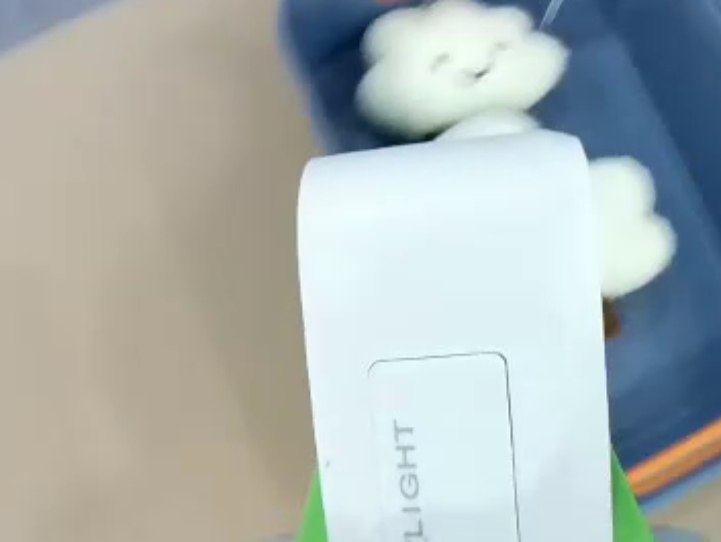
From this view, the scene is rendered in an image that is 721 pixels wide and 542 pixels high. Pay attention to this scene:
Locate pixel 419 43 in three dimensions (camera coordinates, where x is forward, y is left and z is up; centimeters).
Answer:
(35.6, -2.7, 11.3)

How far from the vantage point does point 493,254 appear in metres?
0.114

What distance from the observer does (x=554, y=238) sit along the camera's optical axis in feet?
0.372

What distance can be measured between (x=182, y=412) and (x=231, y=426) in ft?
0.089

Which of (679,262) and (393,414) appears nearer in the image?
(393,414)

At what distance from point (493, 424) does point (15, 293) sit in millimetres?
349

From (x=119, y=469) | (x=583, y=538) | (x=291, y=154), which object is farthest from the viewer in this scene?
(x=291, y=154)

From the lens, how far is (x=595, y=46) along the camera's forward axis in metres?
0.409

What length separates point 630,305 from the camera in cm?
37.8

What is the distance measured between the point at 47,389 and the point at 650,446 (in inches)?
12.65

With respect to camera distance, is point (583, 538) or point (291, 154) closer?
point (583, 538)

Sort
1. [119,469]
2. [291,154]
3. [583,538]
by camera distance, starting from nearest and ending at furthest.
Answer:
[583,538] → [119,469] → [291,154]

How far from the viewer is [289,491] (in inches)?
14.43

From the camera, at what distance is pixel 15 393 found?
37.6 centimetres

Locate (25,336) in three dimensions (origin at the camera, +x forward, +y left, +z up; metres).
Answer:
(0.382, 0.186, -0.034)

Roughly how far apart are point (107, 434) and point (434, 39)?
0.263 meters

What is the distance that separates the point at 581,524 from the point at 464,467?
0.84 inches

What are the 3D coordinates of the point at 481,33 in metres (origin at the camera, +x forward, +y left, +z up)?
(0.359, -0.058, 0.120)

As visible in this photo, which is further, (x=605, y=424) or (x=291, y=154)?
(x=291, y=154)

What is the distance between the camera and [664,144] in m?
0.396

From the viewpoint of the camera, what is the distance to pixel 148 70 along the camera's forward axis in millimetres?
411

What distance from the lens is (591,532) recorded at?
0.110 m

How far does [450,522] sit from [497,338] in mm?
30
